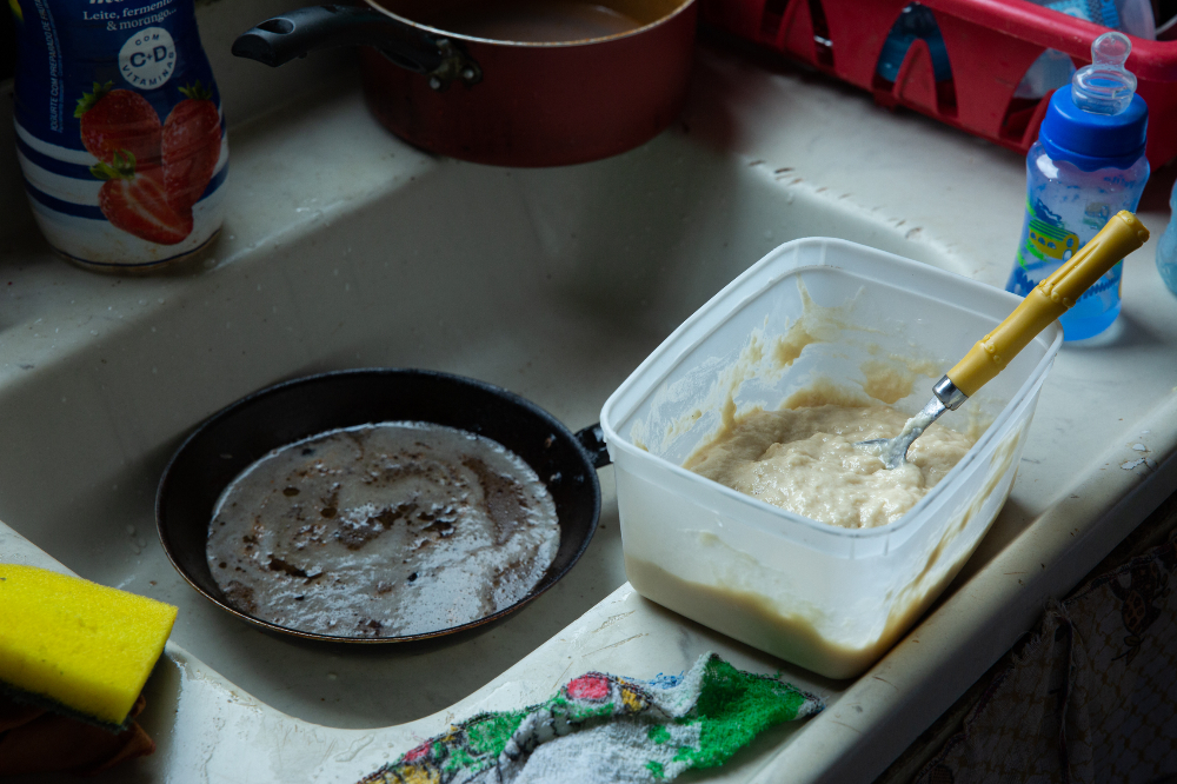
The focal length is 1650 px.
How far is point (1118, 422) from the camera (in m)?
0.786
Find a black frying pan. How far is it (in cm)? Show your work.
Position in the image: (360, 409)
Edges: (166, 472), (604, 447)
Size in pixels = √((604 − 166)² + (472 − 447)²) = 439 px
Physical size ≈ 23.9 cm
Depth = focal length × physical size / size in pixels = 1650 × 23.9 / 439 = 89.8 cm
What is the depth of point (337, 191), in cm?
94.1
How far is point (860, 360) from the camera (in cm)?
78.4
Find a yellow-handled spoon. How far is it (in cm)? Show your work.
Position in the image: (1017, 330)
Edges: (880, 457), (1137, 219)
Size in pixels = √((1137 − 880)² + (457 − 219)²) = 350 px
Physical size ≈ 14.4 cm
Depth = focal length × physical size / size in pixels = 1650 × 14.4 / 350 = 67.9 cm
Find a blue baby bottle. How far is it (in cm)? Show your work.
Position in the image: (1083, 180)
Edges: (1064, 338), (1111, 32)
Size in pixels = √((1111 − 1064)² + (338 − 32)²) = 310 px
Physical size ≈ 14.7 cm
Depth = focal length × physical size / size in pixels = 1650 × 14.7 / 310 = 78.2 cm
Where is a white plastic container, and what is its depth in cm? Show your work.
Position in the image: (778, 546)
Edges: (690, 617), (948, 274)
Size in pixels = √((948 − 690)² + (617 − 274)²) = 429 px
Physical size ≈ 17.7 cm
Depth = focal length × physical size / size in pixels = 1650 × 17.7 / 429 = 68.1 cm
